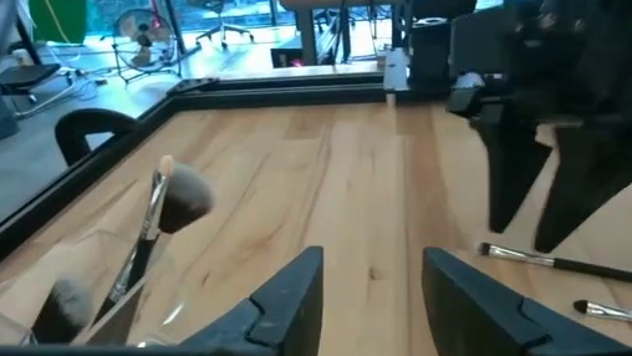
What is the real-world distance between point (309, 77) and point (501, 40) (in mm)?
439

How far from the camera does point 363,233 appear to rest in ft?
1.02

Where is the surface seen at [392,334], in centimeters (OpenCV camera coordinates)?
(4.5, 9.1, 22.8)

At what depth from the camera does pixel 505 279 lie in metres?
0.25

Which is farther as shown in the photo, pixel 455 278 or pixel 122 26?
pixel 122 26

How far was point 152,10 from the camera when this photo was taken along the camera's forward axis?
148.30 inches

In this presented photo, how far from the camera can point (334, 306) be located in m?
0.25

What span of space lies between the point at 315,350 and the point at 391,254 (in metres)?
0.20

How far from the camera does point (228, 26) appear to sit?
3885mm

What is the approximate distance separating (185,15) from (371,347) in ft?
13.62

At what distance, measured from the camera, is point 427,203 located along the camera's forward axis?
1.096 feet

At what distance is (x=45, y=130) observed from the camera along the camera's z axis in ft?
9.87

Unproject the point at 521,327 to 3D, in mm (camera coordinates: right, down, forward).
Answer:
(33, 24, 61)

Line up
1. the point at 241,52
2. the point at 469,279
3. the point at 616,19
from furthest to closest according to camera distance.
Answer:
the point at 241,52, the point at 616,19, the point at 469,279

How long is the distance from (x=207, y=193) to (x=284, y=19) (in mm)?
4070

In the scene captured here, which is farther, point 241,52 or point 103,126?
point 241,52

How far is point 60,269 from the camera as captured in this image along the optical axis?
0.32m

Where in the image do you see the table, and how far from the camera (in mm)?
[367,305], 249 mm
